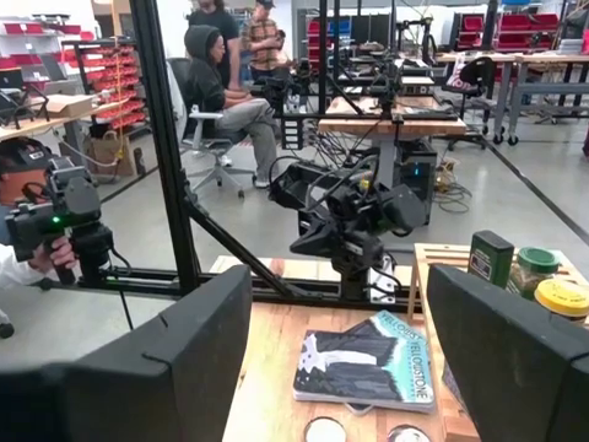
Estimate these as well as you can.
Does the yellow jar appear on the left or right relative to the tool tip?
Right
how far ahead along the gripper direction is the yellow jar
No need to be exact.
25 centimeters
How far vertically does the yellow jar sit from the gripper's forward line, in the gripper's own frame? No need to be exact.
Down: 16 centimeters
